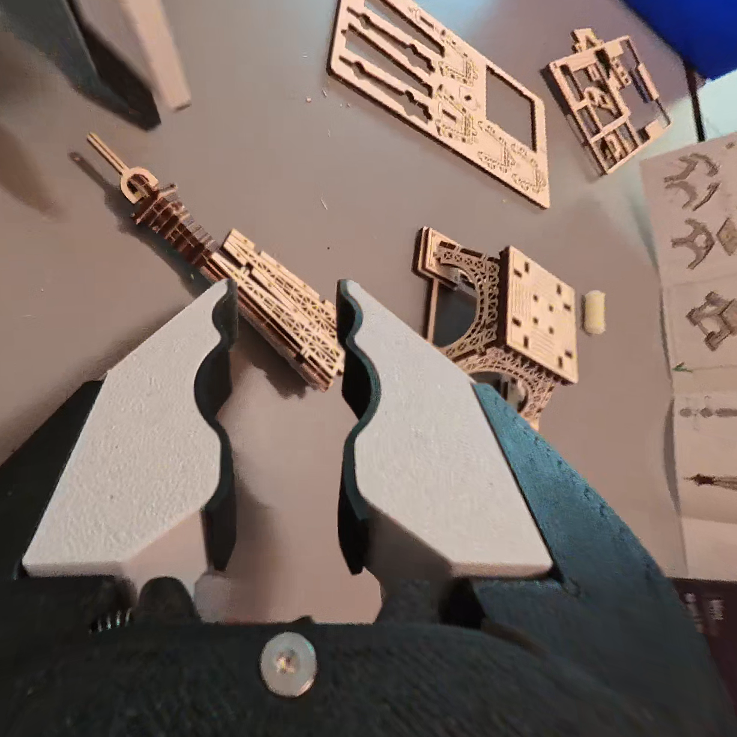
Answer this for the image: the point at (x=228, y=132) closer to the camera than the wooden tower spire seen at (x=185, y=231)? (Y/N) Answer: N
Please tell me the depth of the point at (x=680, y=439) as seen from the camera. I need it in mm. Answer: 337 mm
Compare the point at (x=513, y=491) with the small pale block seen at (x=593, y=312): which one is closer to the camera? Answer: The point at (x=513, y=491)
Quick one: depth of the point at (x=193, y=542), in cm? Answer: 6.9 cm
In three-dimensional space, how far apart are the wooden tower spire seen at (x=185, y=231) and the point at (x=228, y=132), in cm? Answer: 5.9 cm
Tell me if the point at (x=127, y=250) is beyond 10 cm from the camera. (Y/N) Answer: Y
